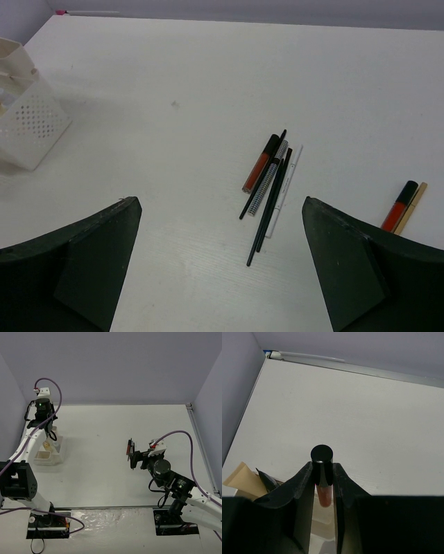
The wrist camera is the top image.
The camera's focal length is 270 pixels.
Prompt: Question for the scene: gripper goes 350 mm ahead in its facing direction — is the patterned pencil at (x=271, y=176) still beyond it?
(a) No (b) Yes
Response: a

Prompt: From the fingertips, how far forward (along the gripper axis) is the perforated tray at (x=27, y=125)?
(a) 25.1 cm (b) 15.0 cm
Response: a

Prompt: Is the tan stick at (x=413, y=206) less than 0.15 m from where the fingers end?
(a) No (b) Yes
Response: a

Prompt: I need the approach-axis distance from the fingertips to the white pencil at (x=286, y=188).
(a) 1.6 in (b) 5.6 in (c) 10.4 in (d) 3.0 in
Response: b

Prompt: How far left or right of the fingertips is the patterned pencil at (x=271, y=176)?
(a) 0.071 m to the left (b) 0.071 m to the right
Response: b

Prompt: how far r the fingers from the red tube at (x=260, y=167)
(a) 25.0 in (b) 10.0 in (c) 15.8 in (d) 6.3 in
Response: b

